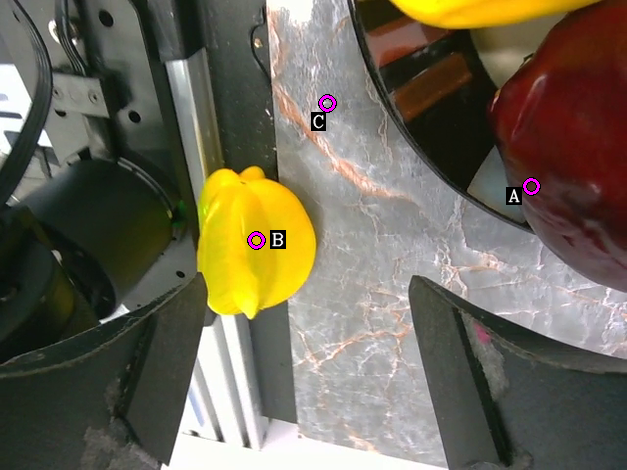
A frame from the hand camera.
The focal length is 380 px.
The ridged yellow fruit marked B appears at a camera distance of 18 centimeters.
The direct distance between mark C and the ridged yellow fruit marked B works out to 7 centimeters.
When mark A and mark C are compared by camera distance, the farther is mark C.
